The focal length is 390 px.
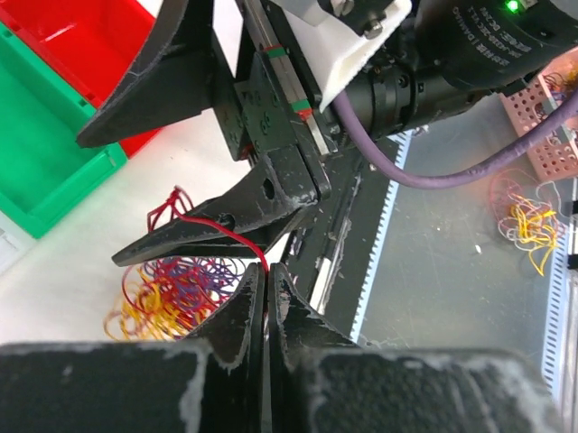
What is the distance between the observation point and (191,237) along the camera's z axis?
0.174m

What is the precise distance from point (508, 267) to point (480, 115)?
10.61 inches

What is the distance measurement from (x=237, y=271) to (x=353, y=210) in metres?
0.206

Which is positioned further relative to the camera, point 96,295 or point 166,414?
point 96,295

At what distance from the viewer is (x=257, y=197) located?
14.4 centimetres

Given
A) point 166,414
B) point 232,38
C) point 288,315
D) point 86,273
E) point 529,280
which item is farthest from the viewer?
point 529,280

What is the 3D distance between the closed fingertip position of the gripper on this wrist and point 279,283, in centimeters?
3.7

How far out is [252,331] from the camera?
0.267 feet

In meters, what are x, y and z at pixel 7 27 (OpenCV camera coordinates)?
(-0.259, -0.174, 0.345)

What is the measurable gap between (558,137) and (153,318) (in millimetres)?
693

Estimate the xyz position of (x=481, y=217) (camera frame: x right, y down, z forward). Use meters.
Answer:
(0.314, 0.002, 0.649)

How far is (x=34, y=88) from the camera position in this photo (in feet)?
1.271

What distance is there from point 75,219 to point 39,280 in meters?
0.070

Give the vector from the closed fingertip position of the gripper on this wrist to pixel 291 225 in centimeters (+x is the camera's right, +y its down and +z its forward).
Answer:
(0.9, -1.5, 1.6)

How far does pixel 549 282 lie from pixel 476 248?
0.560 feet

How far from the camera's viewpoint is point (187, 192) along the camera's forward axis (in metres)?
0.460

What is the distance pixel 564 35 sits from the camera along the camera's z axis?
5.13 inches

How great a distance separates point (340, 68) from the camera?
0.129 metres

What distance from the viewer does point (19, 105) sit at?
1.319 ft

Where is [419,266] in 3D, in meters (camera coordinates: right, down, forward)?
(0.189, 0.073, 0.576)

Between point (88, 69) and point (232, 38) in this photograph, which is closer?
point (88, 69)

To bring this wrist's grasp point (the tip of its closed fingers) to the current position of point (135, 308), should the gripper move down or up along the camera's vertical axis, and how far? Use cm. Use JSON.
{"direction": "down", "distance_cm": 7.6}

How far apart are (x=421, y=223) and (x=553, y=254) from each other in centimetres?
29.3

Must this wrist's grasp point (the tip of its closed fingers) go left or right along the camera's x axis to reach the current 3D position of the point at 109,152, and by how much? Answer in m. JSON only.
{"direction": "left", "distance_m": 0.174}

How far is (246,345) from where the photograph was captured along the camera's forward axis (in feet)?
0.233

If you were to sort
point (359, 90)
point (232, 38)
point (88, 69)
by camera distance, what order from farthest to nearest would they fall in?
point (232, 38), point (88, 69), point (359, 90)

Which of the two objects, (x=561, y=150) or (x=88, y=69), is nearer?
(x=88, y=69)
